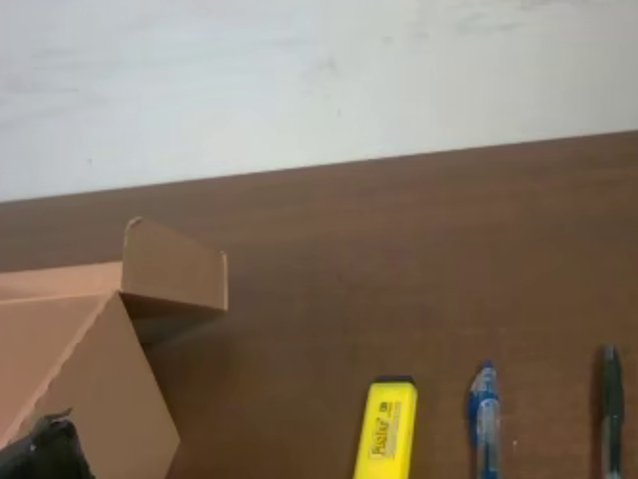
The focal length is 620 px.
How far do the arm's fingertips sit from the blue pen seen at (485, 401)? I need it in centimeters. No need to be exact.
23
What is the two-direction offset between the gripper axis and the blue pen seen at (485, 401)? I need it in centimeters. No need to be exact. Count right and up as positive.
[5, -14]
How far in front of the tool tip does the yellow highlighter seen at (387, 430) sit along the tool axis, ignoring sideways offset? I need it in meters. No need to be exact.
0.16
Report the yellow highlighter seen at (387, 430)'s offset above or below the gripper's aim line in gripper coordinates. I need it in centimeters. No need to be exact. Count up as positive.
-14
